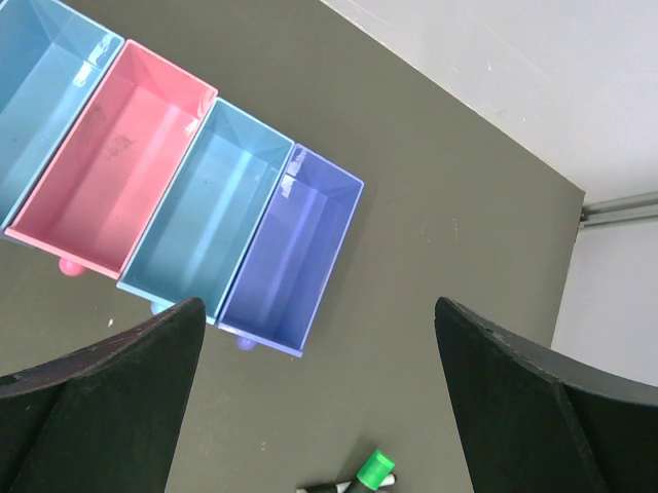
[request] Find the purple tray and give the pixel.
[reply] x=293, y=262
